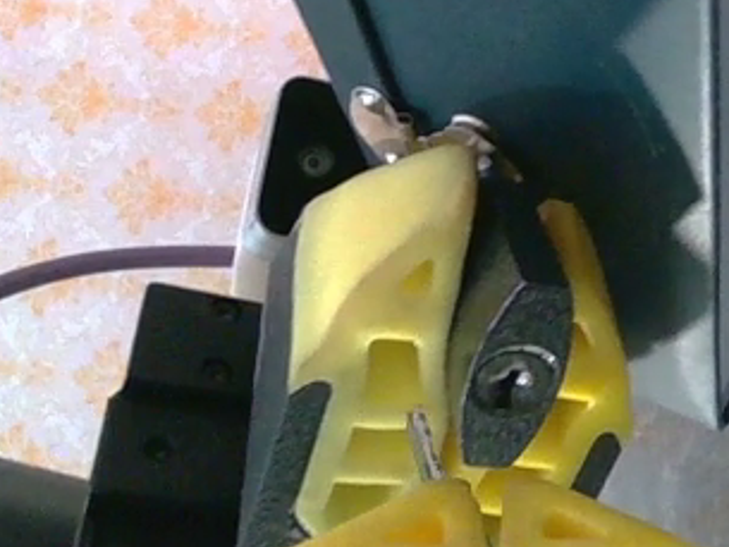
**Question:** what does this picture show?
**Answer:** A close-up of yellow gripper fingertips at the bottom edge near a yellow and black mechanism, with a floral-patterned surface and a dark teal panel behind.

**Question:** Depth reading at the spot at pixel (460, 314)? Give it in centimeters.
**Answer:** 13.1 cm

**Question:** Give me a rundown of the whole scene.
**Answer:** A yellow and black mechanism with ribbed cutouts fills the middle, with shiny metal bits at its top and a black piece with a round metal fitting on its right side. Yellow fingertips come in from the bottom edge, near a small silver metal piece. Behind are a pale surface with an orange floral pattern, some black hardware and a dark teal panel.

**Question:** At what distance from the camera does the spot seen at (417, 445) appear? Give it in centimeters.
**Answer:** 13.8 cm

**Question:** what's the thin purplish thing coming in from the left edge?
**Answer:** It looks like a cable running across in front of the patterned surface.

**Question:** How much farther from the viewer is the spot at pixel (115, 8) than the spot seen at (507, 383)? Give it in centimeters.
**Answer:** 64.6 cm

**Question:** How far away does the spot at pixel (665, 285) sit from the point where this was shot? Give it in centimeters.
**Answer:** 14.6 cm

